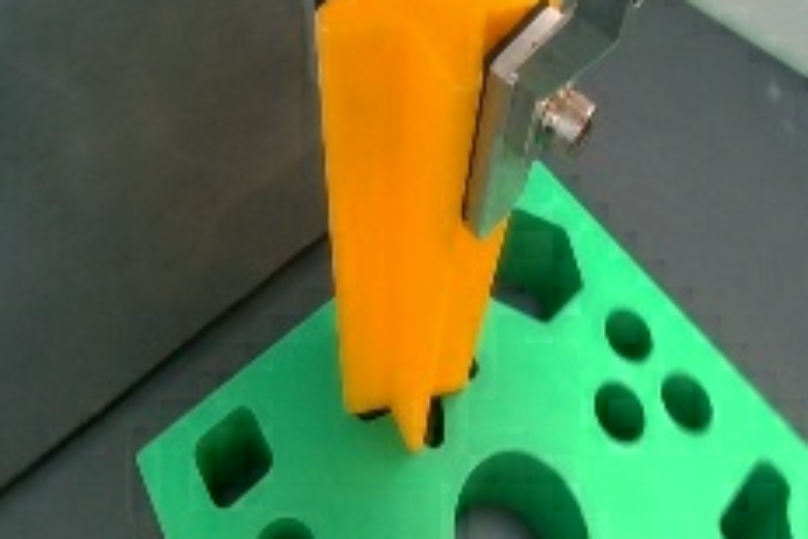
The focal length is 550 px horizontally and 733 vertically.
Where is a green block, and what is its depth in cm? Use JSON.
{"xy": [680, 526], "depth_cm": 20.7}
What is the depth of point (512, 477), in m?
0.23
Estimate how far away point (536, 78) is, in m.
0.10
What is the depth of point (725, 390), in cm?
23.4
